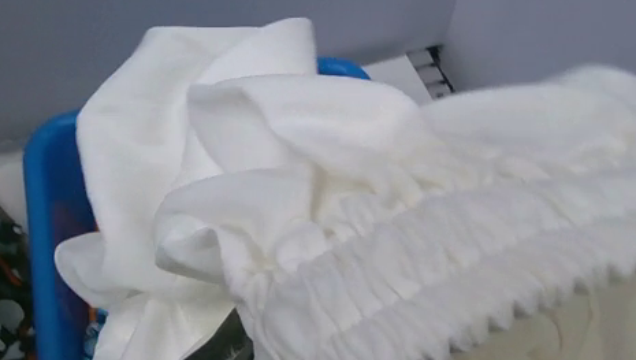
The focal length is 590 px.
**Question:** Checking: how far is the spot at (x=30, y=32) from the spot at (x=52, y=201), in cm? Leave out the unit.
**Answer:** 16.8

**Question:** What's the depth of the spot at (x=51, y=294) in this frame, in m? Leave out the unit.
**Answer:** 0.425

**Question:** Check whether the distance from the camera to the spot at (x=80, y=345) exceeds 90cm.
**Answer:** No.

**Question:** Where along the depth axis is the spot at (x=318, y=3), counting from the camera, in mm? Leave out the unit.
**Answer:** 623

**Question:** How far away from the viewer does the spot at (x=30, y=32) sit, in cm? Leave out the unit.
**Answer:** 53.8

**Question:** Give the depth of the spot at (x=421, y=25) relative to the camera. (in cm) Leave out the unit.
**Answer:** 70.0

